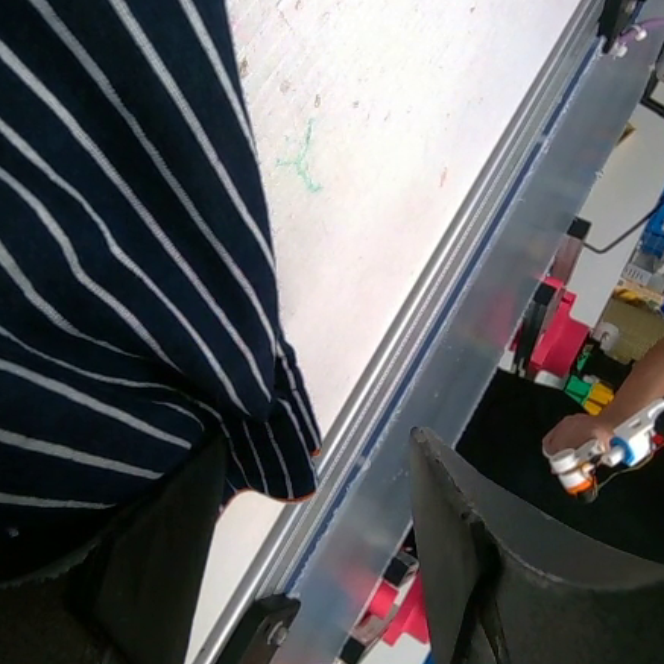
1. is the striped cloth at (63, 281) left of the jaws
Yes
